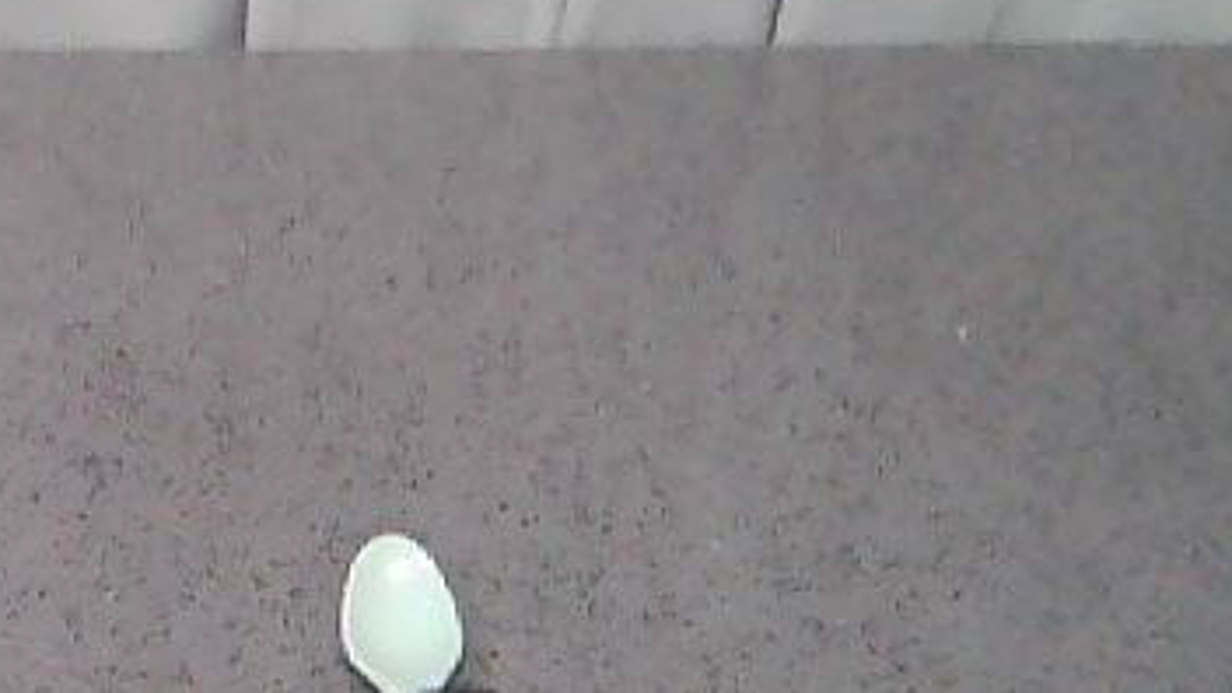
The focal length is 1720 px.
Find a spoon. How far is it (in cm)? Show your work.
Pixel: (400, 610)
Edge pixels: (364, 676), (460, 635)
Size in the image = sqrt((460 - 364)^2 + (676 - 635)^2) = 104 px
Real size ≈ 2.9 cm
Depth = focal length * real size / size in the image = 1720 * 2.9 / 104 = 48.0 cm
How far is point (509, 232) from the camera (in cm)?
63.5
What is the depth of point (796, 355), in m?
0.591
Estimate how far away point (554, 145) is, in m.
0.684
